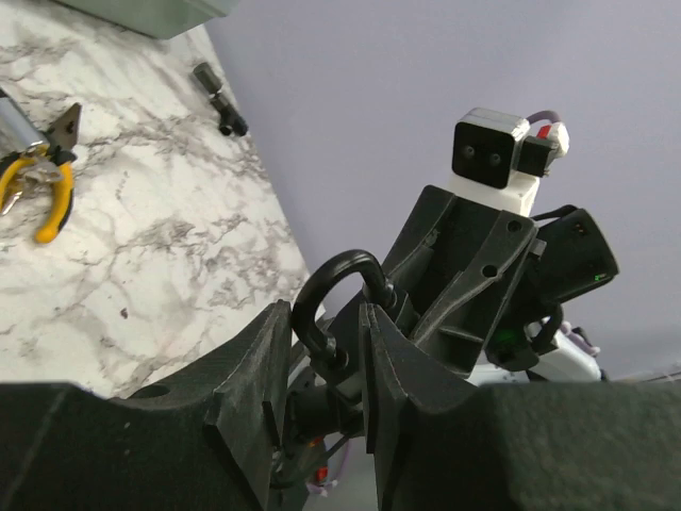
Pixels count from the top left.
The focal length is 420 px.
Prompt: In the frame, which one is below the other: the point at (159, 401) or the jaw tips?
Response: The point at (159, 401)

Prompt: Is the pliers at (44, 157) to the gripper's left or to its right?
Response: Left

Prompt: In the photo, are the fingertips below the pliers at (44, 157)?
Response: Yes

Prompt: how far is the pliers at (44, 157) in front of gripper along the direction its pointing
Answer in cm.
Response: 18.6 centimetres

